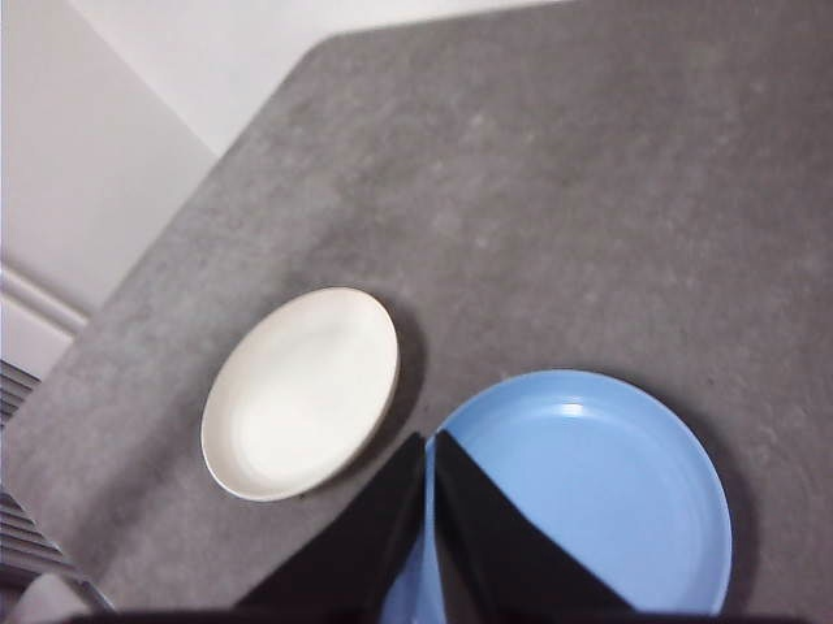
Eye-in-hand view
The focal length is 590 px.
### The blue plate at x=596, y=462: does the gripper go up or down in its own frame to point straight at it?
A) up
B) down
B

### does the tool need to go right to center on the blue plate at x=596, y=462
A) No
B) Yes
B

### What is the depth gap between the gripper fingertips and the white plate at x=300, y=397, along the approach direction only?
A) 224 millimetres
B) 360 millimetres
B

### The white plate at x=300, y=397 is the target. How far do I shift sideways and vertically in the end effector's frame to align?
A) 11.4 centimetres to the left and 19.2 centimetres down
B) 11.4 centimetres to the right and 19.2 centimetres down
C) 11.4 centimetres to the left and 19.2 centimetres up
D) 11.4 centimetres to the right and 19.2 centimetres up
A

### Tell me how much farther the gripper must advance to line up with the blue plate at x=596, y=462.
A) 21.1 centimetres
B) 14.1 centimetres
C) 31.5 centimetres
A

